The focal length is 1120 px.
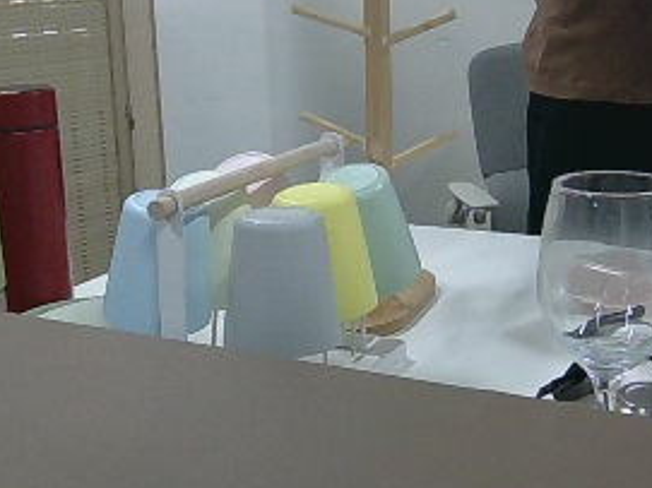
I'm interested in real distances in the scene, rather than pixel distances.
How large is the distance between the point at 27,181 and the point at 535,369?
1.365 feet

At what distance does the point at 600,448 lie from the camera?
49.5cm

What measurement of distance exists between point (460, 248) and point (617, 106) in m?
0.363

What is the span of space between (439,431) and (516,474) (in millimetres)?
51

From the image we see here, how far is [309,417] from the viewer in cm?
53.6

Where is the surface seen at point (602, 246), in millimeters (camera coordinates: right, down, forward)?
(141, 1, 575)

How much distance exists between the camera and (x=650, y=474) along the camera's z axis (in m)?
0.471

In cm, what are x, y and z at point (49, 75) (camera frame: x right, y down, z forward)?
(-46.0, -28.0, 184.4)

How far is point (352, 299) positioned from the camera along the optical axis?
29.44 inches

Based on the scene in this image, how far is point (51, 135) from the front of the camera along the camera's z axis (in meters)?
0.861

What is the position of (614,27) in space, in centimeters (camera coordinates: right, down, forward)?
(36.4, -27.4, 141.4)

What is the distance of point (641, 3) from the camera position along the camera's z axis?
139.2 centimetres

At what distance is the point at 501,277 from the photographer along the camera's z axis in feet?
3.663

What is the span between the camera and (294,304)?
68.4cm

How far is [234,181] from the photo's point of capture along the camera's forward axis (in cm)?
75.6
